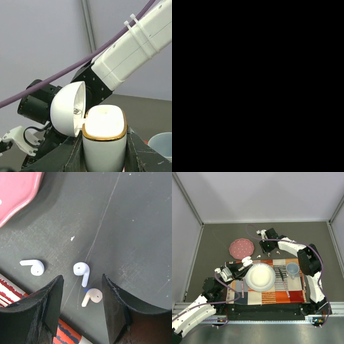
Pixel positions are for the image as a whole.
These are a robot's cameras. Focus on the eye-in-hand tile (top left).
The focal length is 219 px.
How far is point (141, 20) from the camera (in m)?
0.313
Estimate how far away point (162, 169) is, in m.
0.079
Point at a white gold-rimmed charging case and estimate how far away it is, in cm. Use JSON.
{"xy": [104, 147], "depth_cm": 10.4}
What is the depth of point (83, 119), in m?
0.126
